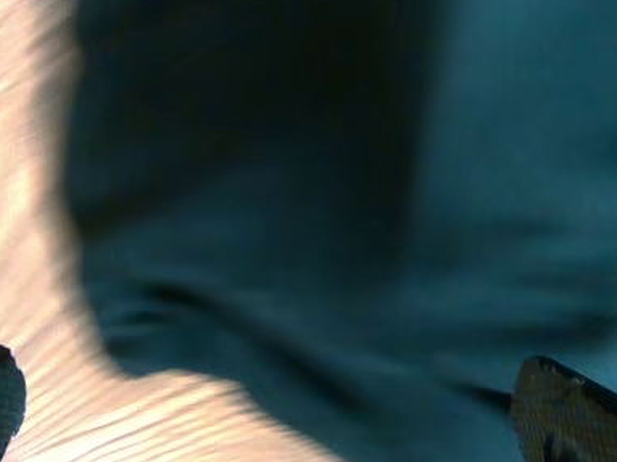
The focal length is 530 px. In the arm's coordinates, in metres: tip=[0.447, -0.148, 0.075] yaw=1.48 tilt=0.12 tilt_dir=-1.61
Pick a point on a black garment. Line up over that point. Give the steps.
Black garment: at (424, 148)
Spot straight below the gripper: (295, 184)
Gap right in the picture ≈ 0.038 m
Gap up in the picture ≈ 0.014 m
Picture right, in the arm's axes = (cos(yaw), sin(yaw)) = (cos(1.48), sin(1.48)) = (0.091, 0.996)
Picture up, in the arm's axes = (-sin(yaw), cos(yaw)) = (-0.996, 0.091)
Move = gap right × picture right + gap up × picture up = 0.038 × (0.091, 0.996) + 0.014 × (-0.996, 0.091) = (-0.010, 0.039) m
Goal = tip + move = (0.447, -0.148) + (-0.010, 0.039) = (0.437, -0.109) m
Distance to move = √((-0.010)² + 0.039²) = 0.040 m
Lined up before the move (within 0.02 m)? 0.040 ≥ 0.02, so no
